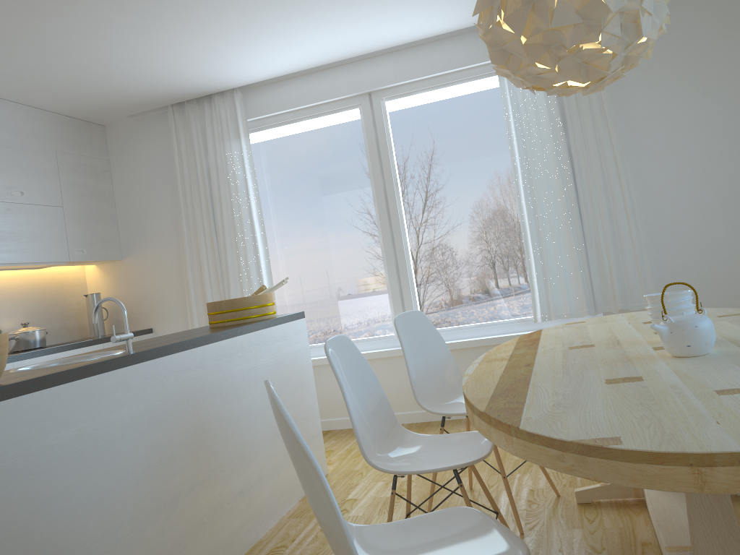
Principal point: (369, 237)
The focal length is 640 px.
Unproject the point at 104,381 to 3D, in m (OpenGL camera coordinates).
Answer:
(-0.88, -0.48, -2.12)

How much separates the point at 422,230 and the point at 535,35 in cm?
282

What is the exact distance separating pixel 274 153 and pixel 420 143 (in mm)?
1189

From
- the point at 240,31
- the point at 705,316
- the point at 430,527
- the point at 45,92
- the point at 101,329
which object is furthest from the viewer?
the point at 101,329

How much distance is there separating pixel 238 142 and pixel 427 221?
1.63 meters

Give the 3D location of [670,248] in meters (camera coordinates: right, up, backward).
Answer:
(1.96, -0.08, -4.16)

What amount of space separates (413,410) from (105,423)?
288cm

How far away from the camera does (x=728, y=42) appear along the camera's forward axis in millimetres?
4079

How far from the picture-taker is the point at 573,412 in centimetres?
141

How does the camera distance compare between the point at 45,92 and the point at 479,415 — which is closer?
the point at 479,415

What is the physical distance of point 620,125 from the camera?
4.26 m

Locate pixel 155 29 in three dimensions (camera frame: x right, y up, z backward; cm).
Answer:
(-125, 121, -373)

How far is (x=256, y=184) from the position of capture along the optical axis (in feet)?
16.4

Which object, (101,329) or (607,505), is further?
(101,329)

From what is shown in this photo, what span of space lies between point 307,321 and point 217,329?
1913mm

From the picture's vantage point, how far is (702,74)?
4120 mm

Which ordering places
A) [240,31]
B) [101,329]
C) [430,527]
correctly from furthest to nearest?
[101,329] → [240,31] → [430,527]

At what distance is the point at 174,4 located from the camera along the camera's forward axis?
3456 mm

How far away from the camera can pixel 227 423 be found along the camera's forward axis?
279 cm

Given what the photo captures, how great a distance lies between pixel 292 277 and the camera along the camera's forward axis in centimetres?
502

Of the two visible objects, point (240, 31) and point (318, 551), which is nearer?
point (318, 551)

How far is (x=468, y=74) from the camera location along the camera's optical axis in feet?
15.1

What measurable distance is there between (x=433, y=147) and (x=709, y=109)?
182cm
